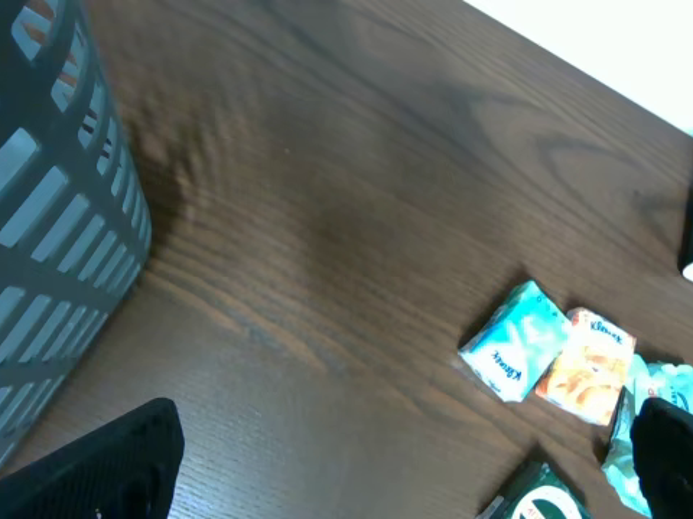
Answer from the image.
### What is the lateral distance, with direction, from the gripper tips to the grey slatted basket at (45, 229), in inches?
Estimate: 5.0 inches left.

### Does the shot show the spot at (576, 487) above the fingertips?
No.

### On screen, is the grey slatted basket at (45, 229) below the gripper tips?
No.

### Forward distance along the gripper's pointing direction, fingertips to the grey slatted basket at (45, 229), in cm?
Around 8.2 centimeters to go.

